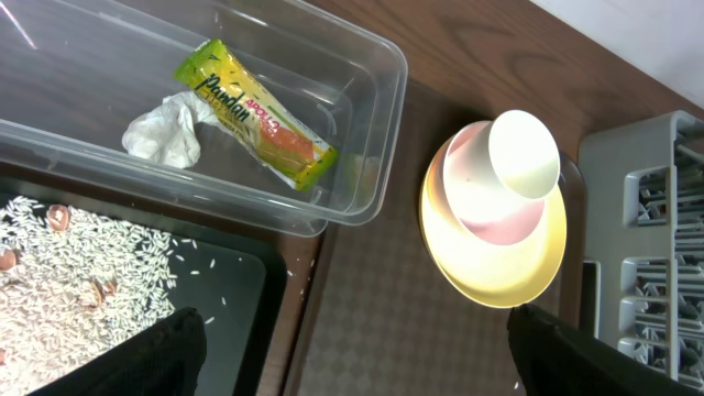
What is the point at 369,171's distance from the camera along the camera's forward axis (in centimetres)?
24.4

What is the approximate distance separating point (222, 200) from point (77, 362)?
0.472ft

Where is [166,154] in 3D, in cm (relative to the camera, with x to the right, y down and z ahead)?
(-13.8, -3.2, 26.0)

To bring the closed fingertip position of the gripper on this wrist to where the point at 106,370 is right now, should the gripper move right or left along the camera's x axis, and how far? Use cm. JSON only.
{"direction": "left", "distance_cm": 4.2}

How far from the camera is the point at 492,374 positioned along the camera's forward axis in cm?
35.6

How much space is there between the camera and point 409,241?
1.136 ft

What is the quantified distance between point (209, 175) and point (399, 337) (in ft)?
0.71

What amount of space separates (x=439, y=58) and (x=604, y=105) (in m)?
0.27

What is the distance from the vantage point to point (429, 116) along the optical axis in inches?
14.91

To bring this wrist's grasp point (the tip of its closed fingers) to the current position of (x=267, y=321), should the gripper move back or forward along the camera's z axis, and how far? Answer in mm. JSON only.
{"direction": "forward", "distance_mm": 191}

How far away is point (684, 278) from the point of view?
33.1 cm

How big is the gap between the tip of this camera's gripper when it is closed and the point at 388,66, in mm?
208

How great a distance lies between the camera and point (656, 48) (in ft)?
1.66

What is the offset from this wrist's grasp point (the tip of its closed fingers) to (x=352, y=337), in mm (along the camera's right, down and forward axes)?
(-1, 87, 215)

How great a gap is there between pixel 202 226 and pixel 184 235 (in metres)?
0.01

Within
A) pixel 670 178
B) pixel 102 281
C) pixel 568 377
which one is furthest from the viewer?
pixel 670 178

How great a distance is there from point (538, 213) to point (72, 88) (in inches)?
16.03

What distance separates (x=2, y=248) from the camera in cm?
23.5

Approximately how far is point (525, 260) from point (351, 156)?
0.761 feet

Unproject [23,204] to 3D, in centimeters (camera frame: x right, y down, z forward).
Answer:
(-22.7, 0.4, 24.2)

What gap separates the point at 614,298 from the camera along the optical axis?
0.37 metres

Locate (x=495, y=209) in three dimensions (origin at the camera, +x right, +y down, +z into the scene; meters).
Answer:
(0.124, 0.010, 0.315)

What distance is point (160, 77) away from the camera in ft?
0.95

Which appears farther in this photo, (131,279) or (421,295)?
(421,295)

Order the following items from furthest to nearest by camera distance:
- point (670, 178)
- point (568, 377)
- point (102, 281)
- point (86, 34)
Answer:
1. point (670, 178)
2. point (86, 34)
3. point (102, 281)
4. point (568, 377)

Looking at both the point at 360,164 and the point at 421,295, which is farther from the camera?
the point at 421,295

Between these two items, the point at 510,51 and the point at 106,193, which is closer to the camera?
the point at 106,193
